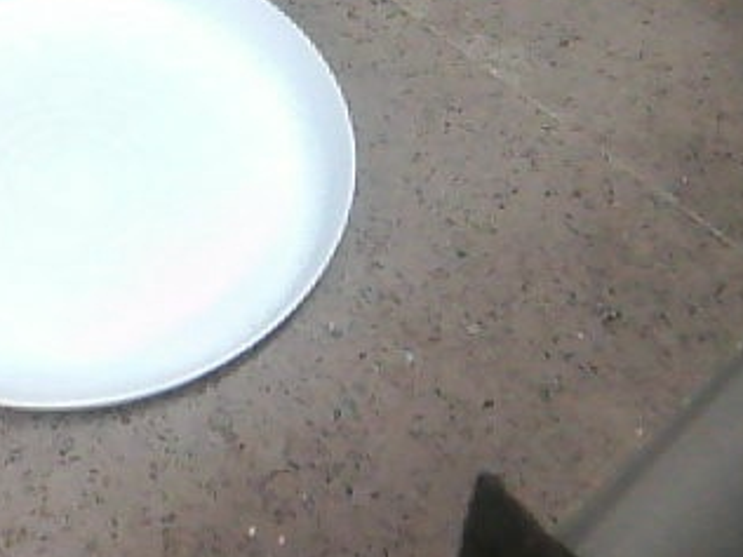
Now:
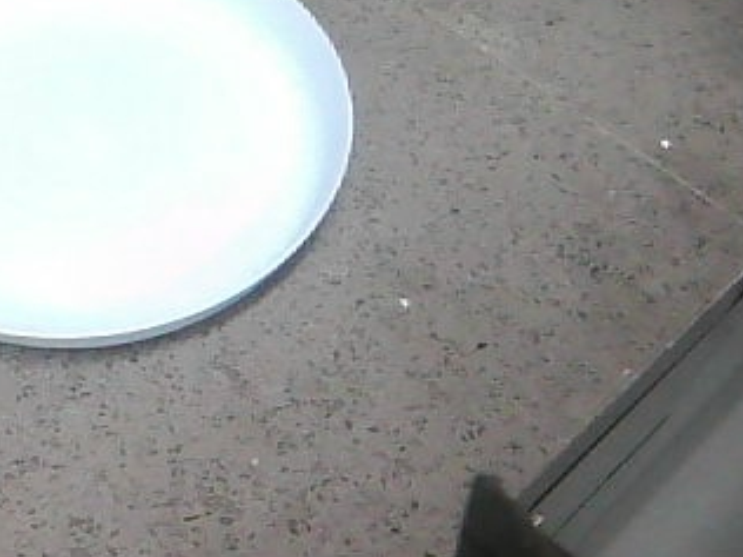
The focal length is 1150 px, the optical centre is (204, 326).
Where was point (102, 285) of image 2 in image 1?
[92, 339]
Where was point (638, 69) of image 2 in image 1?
[655, 94]
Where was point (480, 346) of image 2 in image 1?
[488, 404]
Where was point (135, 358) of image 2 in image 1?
[127, 419]
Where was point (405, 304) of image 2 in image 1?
[409, 358]
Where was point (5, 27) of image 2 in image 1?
out of view
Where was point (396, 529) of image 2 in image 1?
out of view
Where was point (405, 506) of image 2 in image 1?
out of view
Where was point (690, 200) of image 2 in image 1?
[708, 242]
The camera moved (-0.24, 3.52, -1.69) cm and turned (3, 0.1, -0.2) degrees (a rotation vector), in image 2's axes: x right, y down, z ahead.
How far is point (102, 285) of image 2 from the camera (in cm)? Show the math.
Match in image 1: (92, 339)
Lens distortion: small
With the camera's turn undone = (92, 339) rotated by (-3, -0.1, 0.2) degrees = (90, 399)
Parallax in y = 399 - 285 = 114 px
Pixels from centre = 399 - 326 = 73 px
Depth = (focal length * move down - pixels from centre * move ahead) / parallax = (1150 * 3.52 - 73 * (-1.69)) / 114 = (4048 - (-123.37)) / 114 = 4171.37 / 114 = 36.6 cm
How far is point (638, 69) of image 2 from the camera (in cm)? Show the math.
Match in image 1: (655, 94)
Lens distortion: small
With the camera's turn undone = (655, 94) rotated by (-3, -0.1, 0.2) degrees = (649, 158)
Parallax in y = 158 - 69 = 89 px
Pixels from centre = 158 - 326 = -168 px
Depth = (focal length * move down - pixels from centre * move ahead) / parallax = (1150 * 3.52 - (-168) * (-1.69)) / 89 = (4048 - 283.92) / 89 = 3764.08 / 89 = 42.3 cm
